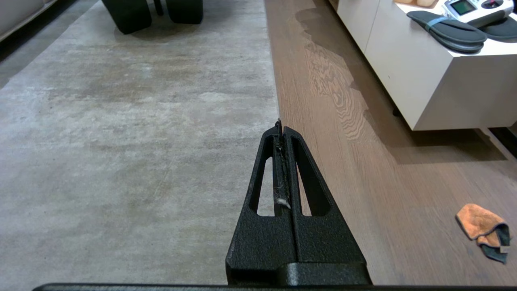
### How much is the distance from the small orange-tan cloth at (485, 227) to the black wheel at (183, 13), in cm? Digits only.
196.2

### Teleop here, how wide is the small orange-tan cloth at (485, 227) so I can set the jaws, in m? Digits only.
0.095

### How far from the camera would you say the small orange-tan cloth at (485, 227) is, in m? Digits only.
0.768

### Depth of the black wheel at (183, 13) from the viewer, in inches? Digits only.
70.6

